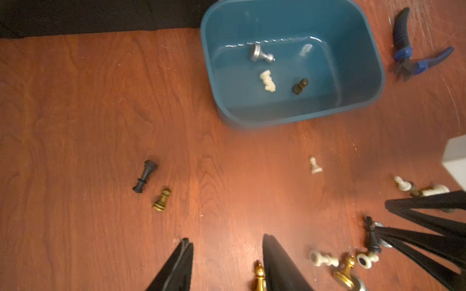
1. Sideways adjustment for the gold pawn at x=159, y=205? Use a full sentence.
Compared with the fingertips, the gold pawn at x=159, y=205 sits off to the side by 0.093 m to the left.
2. how far to the white pawn at x=330, y=261 from the fingertips
Use a full sentence.
The distance from the fingertips to the white pawn at x=330, y=261 is 0.237 m.
3. How far in front of the end effector tip, along its axis, is the gold pawn at x=159, y=205? Use a full sentence.
In the gripper's forward direction, the gap from the tips to the gold pawn at x=159, y=205 measures 0.097 m.
